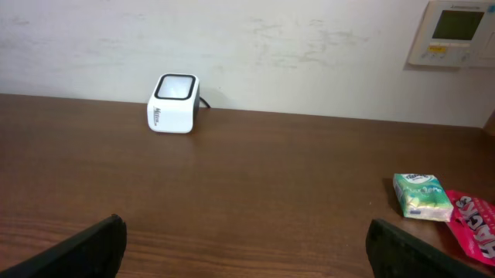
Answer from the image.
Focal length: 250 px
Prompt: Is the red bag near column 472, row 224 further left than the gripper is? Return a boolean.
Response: false

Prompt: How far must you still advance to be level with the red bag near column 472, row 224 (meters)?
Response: 0.158 m

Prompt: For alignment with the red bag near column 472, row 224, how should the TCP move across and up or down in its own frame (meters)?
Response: right: 0.270 m; down: 0.145 m

